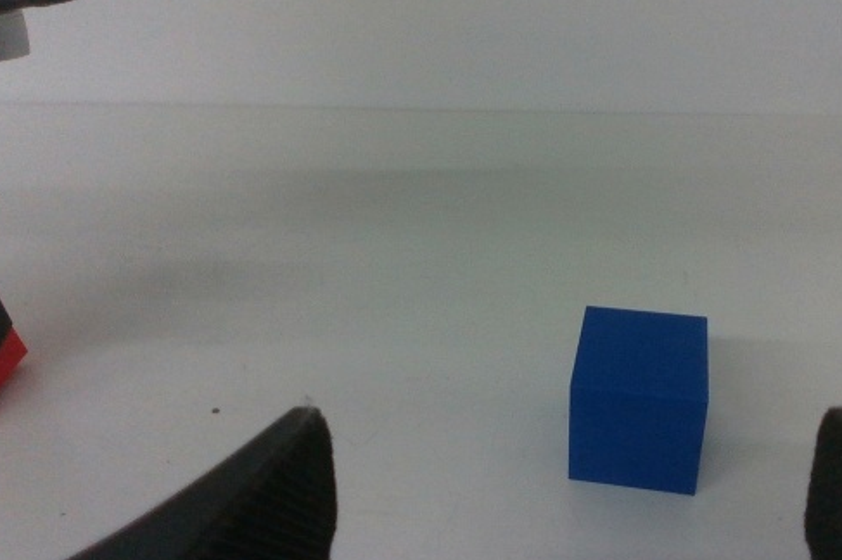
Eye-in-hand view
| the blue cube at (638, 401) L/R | right |
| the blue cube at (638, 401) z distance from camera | 10.9 inches |
